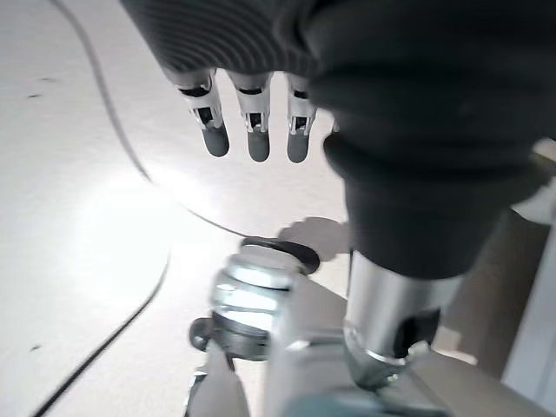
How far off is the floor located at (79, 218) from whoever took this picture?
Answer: Roughly 564 mm
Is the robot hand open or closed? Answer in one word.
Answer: Open
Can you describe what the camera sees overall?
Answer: A dark robotic hand with ribbed black covering and metal fingers with dark tips reaches in from the top of the view. Below it are some blurry grey and silvery parts, including a shiny rounded piece. A thin dark cable curves across the pale surface on the left, where a bright patch of light is reflected.
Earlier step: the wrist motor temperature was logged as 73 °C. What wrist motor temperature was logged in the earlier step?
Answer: The wrist motor temperature was logged as 73 °C.
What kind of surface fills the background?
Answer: The background is a pale, slightly shiny floor.
